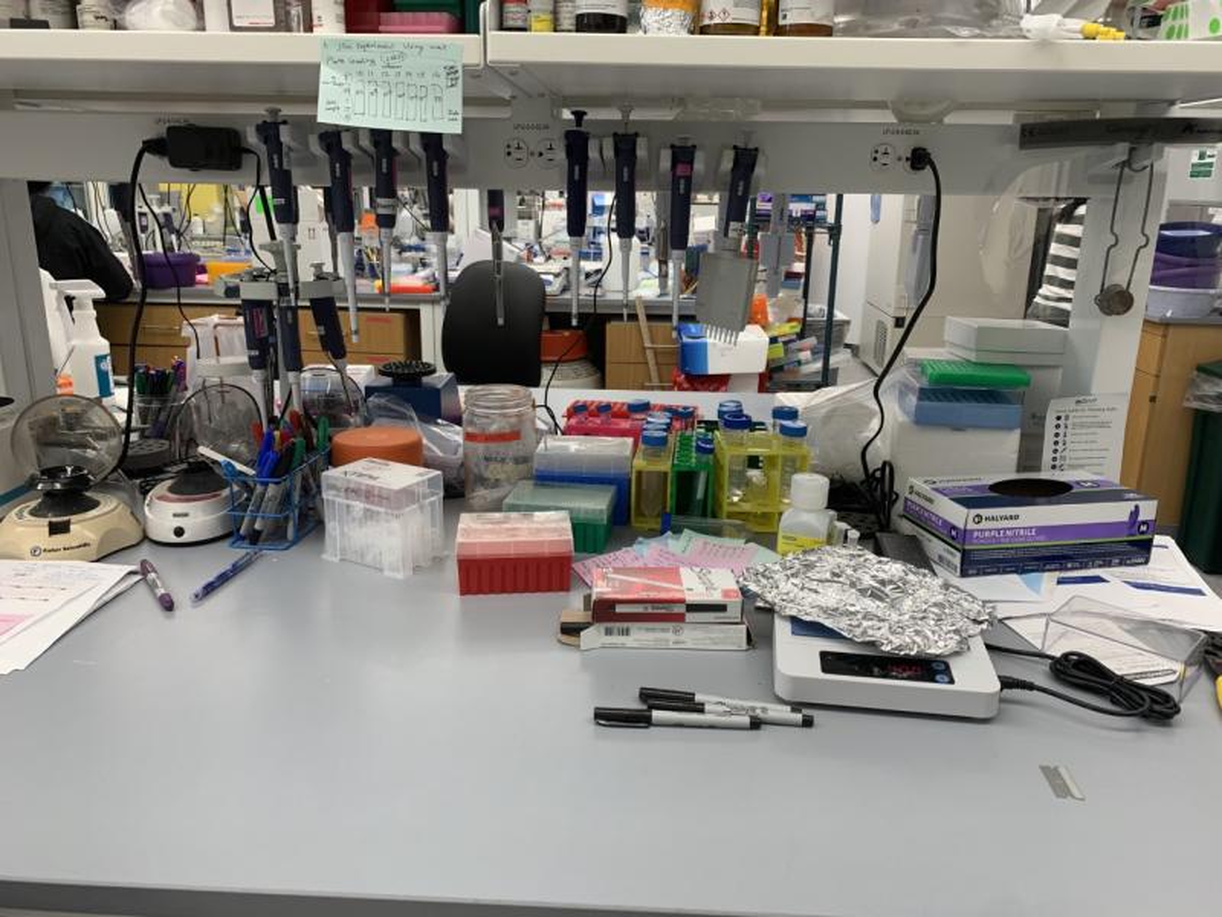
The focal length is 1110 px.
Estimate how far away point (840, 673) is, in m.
0.867
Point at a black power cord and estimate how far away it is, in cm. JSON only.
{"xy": [886, 471], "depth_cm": 122.9}
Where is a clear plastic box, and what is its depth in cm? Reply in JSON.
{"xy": [1128, 644], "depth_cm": 94.7}
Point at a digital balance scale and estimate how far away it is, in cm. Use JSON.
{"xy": [880, 673], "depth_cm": 86.6}
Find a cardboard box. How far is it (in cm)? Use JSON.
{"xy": [1030, 521], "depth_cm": 106.0}
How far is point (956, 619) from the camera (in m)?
0.907
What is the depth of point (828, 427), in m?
1.310
